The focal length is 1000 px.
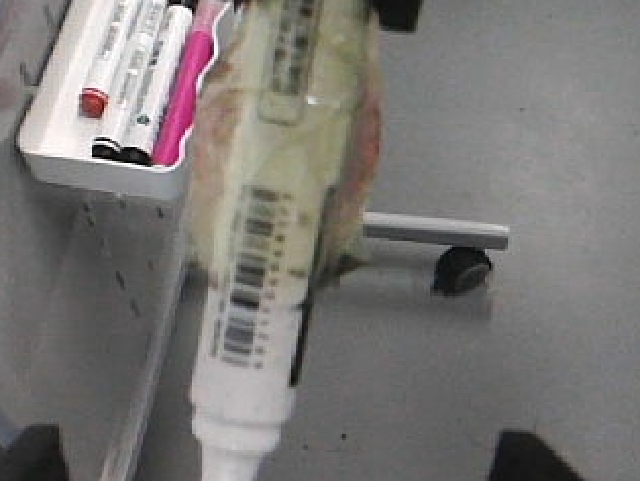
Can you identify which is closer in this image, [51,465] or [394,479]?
[51,465]

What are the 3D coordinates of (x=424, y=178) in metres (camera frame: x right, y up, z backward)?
(0.135, 0.080, -1.299)

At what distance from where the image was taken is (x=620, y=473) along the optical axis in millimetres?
1094

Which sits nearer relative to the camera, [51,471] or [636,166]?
[51,471]

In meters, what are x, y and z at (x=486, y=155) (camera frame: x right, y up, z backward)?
(0.216, 0.110, -1.315)

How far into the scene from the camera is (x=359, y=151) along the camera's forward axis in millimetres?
135

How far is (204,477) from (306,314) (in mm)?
26

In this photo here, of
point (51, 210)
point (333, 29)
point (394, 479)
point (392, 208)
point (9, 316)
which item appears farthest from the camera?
point (392, 208)

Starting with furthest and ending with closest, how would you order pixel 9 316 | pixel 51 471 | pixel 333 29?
pixel 9 316, pixel 333 29, pixel 51 471

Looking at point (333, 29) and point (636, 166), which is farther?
point (636, 166)

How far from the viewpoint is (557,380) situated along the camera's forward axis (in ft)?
3.777

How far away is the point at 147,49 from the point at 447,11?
3.236 feet

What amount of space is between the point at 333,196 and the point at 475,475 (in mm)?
1012

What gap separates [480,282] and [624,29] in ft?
1.508

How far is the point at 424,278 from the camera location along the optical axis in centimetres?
122.3

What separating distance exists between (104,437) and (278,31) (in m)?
0.568

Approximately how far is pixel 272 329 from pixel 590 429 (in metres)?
1.051

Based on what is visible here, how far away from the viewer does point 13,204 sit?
48.4 centimetres

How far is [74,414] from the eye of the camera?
1.947 ft

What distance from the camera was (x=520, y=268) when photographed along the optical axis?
122.7 centimetres

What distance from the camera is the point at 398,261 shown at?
123.6 centimetres

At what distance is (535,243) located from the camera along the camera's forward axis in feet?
4.082

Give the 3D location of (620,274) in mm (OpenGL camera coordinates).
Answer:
(357, -39, -1218)
